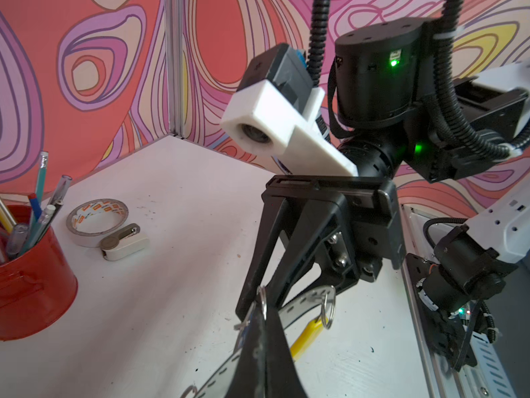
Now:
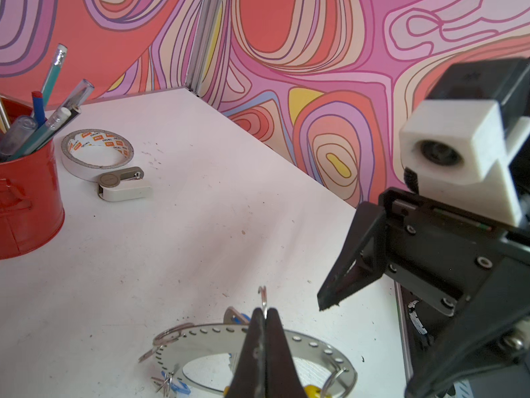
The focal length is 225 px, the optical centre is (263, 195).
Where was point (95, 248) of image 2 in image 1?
[107, 305]
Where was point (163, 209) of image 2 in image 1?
[161, 254]
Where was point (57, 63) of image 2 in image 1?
[42, 166]
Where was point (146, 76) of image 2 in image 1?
[132, 137]
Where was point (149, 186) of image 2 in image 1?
[146, 237]
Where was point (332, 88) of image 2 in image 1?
hidden
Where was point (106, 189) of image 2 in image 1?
[108, 251]
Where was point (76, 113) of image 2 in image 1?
[59, 205]
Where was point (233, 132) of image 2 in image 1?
[219, 162]
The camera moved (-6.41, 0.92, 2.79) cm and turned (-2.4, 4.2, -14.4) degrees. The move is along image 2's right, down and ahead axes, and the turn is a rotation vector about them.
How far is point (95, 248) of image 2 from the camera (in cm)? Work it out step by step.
Match in image 1: (107, 305)
Lens distortion: small, but non-square pixels can throw off triangulation
Estimated depth ≈ 26.9 cm
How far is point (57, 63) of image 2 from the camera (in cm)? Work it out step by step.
Match in image 1: (42, 166)
Lens distortion: small, but non-square pixels can throw off triangulation
Estimated depth ≈ 21.1 cm
